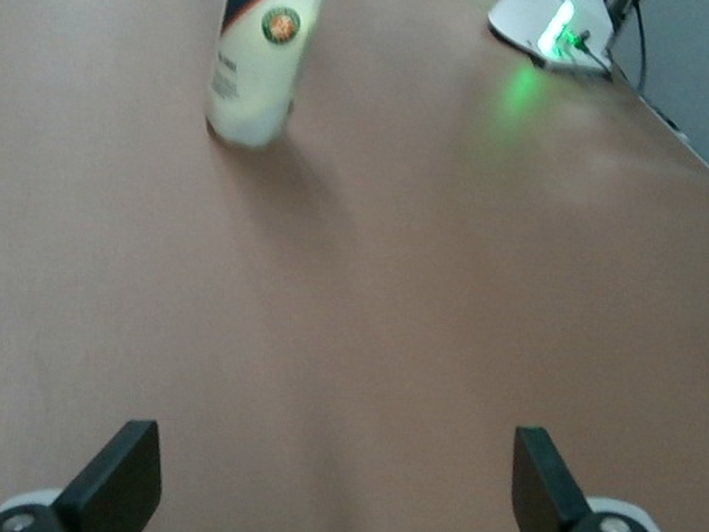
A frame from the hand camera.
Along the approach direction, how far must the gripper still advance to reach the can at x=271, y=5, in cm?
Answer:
Around 29.6cm.
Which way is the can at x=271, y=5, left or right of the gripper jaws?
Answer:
Left.
